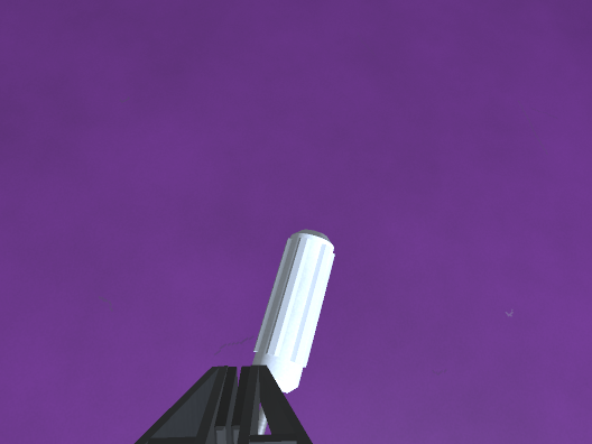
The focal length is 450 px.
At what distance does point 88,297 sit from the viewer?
0.575 ft

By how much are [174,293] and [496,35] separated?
210 mm

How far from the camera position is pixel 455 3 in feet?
0.805

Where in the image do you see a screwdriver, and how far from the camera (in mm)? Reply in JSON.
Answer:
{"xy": [294, 310], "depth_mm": 163}

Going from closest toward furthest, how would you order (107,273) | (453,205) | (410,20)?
(107,273) < (453,205) < (410,20)

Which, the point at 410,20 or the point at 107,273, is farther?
the point at 410,20

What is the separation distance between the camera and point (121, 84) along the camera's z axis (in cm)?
20.8

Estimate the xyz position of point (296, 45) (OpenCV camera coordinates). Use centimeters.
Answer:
(0.0, -8.9, 22.6)

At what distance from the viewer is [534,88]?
231mm

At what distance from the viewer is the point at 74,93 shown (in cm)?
20.4

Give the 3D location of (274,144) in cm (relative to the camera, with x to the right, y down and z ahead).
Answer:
(-1.0, -3.5, 20.6)

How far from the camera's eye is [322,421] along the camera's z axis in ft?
0.554

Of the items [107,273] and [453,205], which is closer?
[107,273]

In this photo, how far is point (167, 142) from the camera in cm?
20.1

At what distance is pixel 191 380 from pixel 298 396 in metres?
0.040

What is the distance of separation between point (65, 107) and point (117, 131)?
2.7cm

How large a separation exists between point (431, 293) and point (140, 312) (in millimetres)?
116

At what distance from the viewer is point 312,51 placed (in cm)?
22.5
